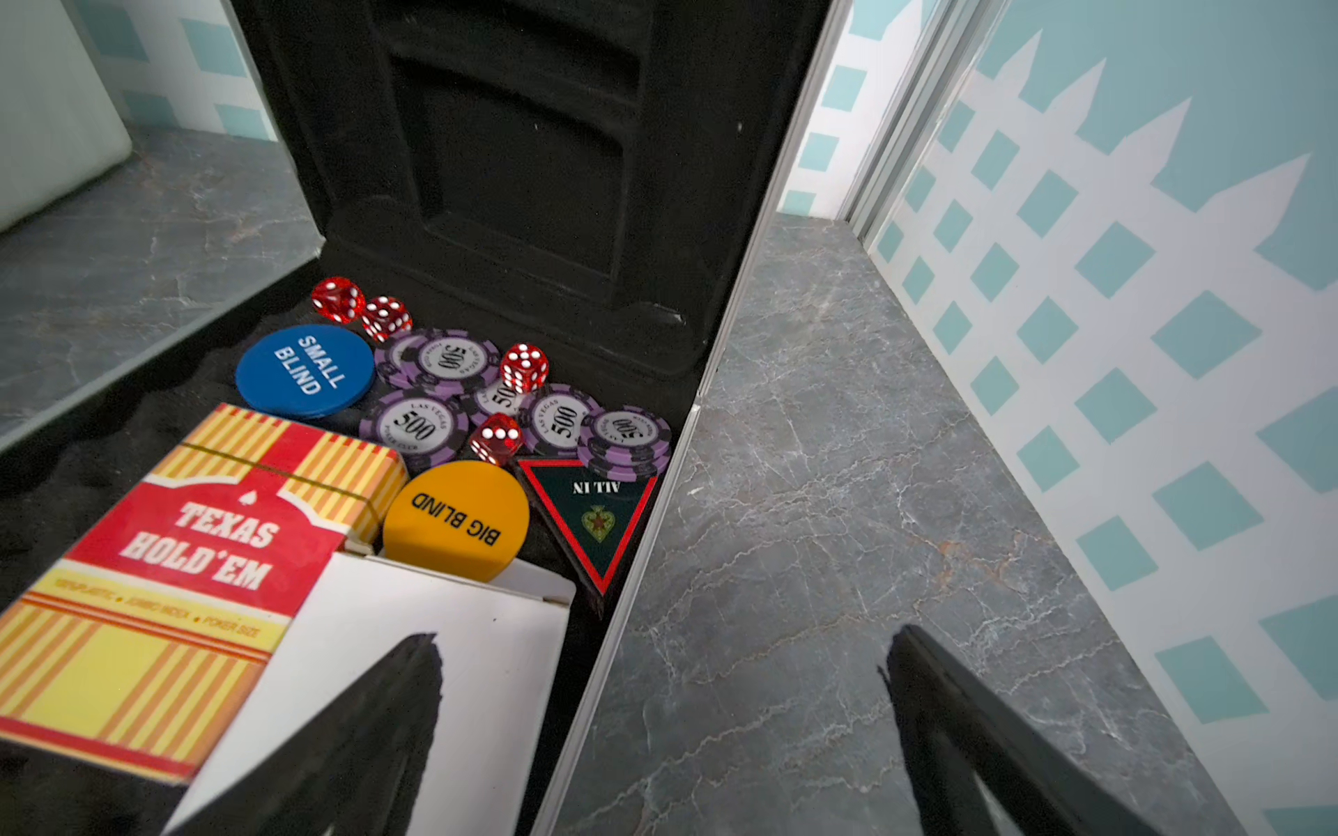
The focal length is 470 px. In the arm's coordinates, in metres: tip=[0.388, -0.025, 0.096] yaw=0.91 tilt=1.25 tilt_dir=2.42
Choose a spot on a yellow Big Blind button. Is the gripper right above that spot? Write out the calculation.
Yellow Big Blind button: at (456, 520)
Spot straight below the gripper: (613, 761)
Offset right in the picture ≈ -0.066 m
Offset up in the picture ≈ 0.060 m
Picture right, in the arm's axes = (cos(yaw), sin(yaw)) = (cos(0.91), sin(0.91)) = (0.614, 0.790)
Picture up, in the arm's axes = (-sin(yaw), cos(yaw)) = (-0.790, 0.614)
Move = offset right · picture right + offset up · picture up = -0.066 · (0.614, 0.790) + 0.060 · (-0.790, 0.614) = (-0.088, -0.015) m
Target = tip + move = (0.388, -0.025) + (-0.088, -0.015) = (0.300, -0.040) m
Distance to move = √((-0.088)² + (-0.015)²) = 0.089 m
Lined up (within 0.02 m)? 0.089 ≥ 0.02, so no
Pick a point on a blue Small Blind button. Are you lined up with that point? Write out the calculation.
Blue Small Blind button: at (304, 368)
Spot straight below the gripper: (613, 761)
Offset right in the picture ≈ -0.146 m
Offset up in the picture ≈ 0.119 m
Picture right, in the arm's axes = (cos(yaw), sin(yaw)) = (cos(0.91), sin(0.91)) = (0.614, 0.790)
Picture up, in the arm's axes = (-sin(yaw), cos(yaw)) = (-0.790, 0.614)
Move = offset right · picture right + offset up · picture up = -0.146 · (0.614, 0.790) + 0.119 · (-0.790, 0.614) = (-0.184, -0.042) m
Target = tip + move = (0.388, -0.025) + (-0.184, -0.042) = (0.204, -0.067) m
Distance to move = √((-0.184)² + (-0.042)²) = 0.189 m
Lined up (within 0.02 m)? 0.189 ≥ 0.02, so no
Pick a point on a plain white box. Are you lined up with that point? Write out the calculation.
Plain white box: at (481, 676)
Spot straight below the gripper: (613, 761)
Offset right in the picture ≈ -0.042 m
Offset up in the picture ≈ 0.010 m
Picture right, in the arm's axes = (cos(yaw), sin(yaw)) = (cos(0.91), sin(0.91)) = (0.614, 0.790)
Picture up, in the arm's axes = (-sin(yaw), cos(yaw)) = (-0.790, 0.614)
Move = offset right · picture right + offset up · picture up = -0.042 · (0.614, 0.790) + 0.010 · (-0.790, 0.614) = (-0.034, -0.027) m
Target = tip + move = (0.388, -0.025) + (-0.034, -0.027) = (0.354, -0.052) m
Distance to move = √((-0.034)² + (-0.027)²) = 0.043 m
Lined up (within 0.02 m)? 0.043 ≥ 0.02, so no
